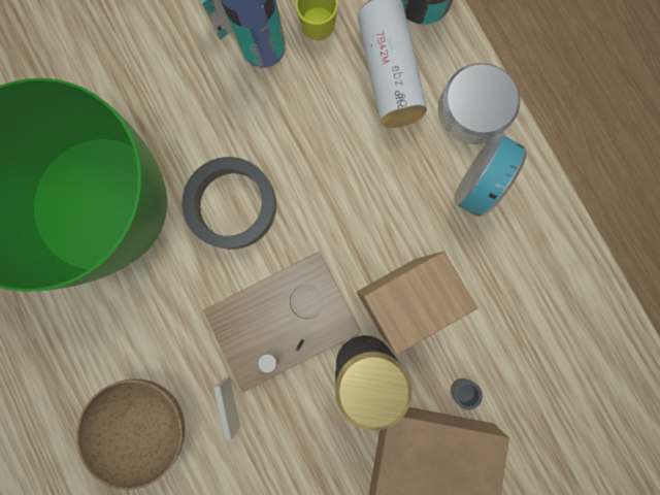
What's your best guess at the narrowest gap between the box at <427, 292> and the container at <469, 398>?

8.6 centimeters

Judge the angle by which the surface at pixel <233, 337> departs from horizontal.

0°

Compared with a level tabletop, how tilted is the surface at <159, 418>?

0°

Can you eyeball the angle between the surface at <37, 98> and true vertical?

6°

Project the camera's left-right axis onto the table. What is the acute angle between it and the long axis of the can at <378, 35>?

78°

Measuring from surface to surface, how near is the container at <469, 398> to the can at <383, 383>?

6.5 centimeters

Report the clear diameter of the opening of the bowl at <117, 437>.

10.5 centimeters

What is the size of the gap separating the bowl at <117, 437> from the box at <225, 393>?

3.9 centimeters

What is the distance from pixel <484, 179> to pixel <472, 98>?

11.1 centimeters

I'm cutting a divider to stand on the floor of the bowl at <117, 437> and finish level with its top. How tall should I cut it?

4.3 centimeters

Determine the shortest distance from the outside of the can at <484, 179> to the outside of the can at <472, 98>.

0.6 centimeters

